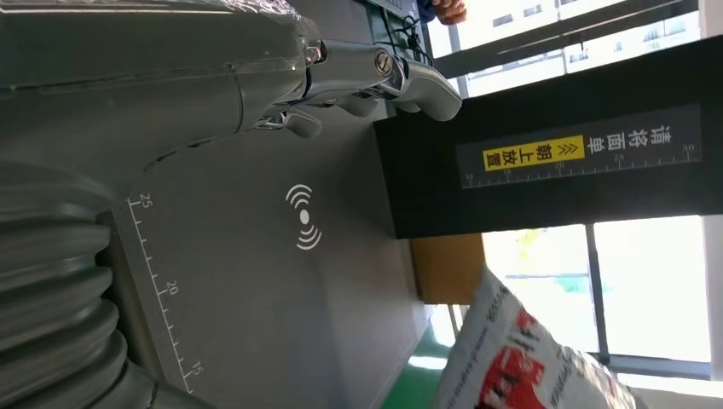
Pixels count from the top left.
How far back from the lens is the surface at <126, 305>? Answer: 16.2 cm
